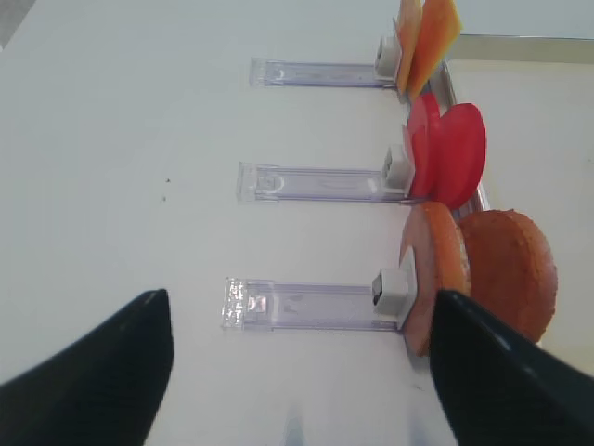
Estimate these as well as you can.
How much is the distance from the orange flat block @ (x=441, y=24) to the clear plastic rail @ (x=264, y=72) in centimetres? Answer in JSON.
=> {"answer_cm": 18.4}
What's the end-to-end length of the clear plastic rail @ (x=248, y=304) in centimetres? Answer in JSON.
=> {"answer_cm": 10.9}
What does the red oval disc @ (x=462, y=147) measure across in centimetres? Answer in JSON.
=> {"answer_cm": 3.3}
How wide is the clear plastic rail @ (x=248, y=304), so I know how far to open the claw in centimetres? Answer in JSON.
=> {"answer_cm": 3.3}
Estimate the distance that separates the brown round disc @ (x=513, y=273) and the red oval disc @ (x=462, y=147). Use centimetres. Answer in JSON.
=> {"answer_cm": 11.0}
